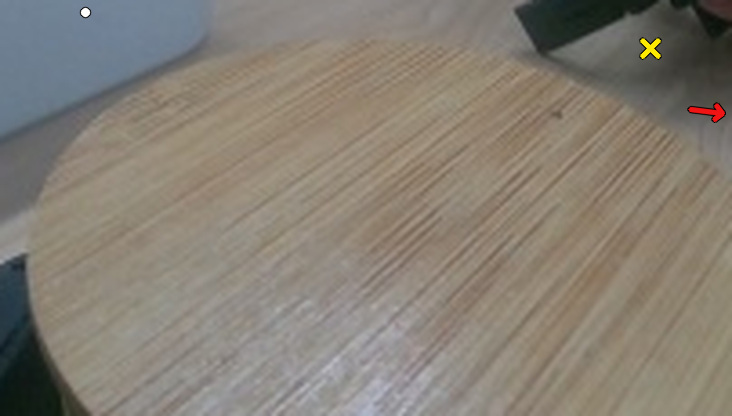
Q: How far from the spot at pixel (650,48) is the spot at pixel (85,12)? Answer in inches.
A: Roughly 9.8 inches in a straight line.
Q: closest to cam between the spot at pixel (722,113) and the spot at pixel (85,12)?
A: The spot at pixel (85,12) is in front.
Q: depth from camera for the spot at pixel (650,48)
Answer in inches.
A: The spot at pixel (650,48) sits about 14.6 inches away.
